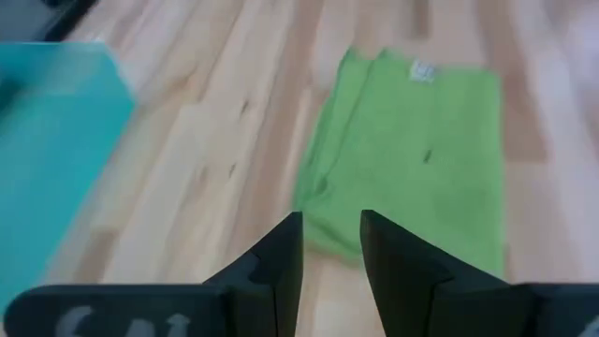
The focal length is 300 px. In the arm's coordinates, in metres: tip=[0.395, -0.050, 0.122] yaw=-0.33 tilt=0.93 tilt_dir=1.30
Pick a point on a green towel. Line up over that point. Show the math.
Green towel: at (402, 159)
Where the gripper would land: (332, 296)
Error right in the picture ≈ 0.068 m
Error up in the picture ≈ 0.111 m
Picture right, in the arm's axes = (cos(yaw), sin(yaw)) = (cos(-0.33), sin(-0.33)) = (0.946, -0.324)
Picture up, in the arm's axes = (-sin(yaw), cos(yaw)) = (0.324, 0.946)
Move = error right * picture right + error up * picture up = 0.068 * (0.946, -0.324) + 0.111 * (0.324, 0.946) = (0.100, 0.083) m
Target = tip + move = (0.395, -0.050) + (0.100, 0.083) = (0.495, 0.033) m
Distance to move = sqrt(0.100^2 + 0.083^2) = 0.130 m
Already lined up (within 0.02 m)? 0.130 >= 0.02, so no
